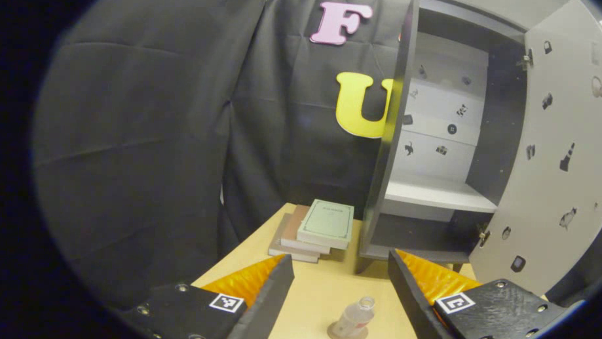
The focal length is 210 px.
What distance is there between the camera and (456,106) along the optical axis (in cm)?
58.9

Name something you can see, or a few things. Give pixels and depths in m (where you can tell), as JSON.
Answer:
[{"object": "round brown coaster", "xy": [359, 337]}, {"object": "dark cabinet", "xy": [390, 129]}, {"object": "wooden table", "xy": [317, 299], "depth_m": 0.490}]

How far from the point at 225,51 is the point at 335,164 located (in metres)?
0.824

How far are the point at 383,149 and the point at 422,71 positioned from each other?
1.286 feet

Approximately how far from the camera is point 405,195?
0.484m

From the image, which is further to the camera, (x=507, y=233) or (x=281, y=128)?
(x=281, y=128)

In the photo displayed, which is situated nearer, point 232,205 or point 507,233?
point 507,233

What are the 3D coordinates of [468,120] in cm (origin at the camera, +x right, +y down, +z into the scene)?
(62.9, -20.0, 58.5)

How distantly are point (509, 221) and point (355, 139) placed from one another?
2.382ft

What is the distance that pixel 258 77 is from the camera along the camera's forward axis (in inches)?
37.07

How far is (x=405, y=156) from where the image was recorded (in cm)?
70.5

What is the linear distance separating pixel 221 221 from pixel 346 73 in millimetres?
1096

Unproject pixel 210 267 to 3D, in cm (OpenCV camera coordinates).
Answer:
(-55.4, 64.9, 101.4)

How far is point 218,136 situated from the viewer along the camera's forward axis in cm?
95.3

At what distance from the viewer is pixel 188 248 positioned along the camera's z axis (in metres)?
0.898

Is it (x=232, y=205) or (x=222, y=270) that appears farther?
(x=232, y=205)

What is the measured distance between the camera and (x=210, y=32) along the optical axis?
0.697 m

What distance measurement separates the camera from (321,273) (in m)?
0.607
